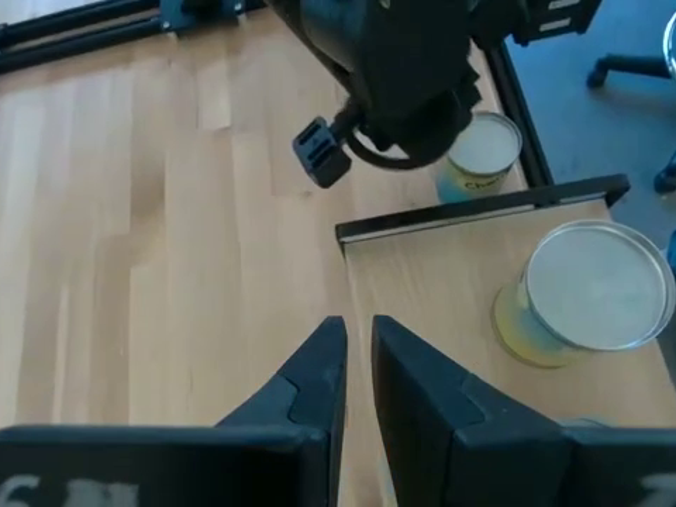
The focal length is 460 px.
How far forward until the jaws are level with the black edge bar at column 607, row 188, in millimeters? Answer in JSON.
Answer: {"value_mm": 220}
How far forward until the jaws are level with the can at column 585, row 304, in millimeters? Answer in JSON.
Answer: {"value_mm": 111}
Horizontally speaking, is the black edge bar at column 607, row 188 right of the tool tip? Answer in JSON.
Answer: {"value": true}
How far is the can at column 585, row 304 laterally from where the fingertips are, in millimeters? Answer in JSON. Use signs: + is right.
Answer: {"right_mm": 127}
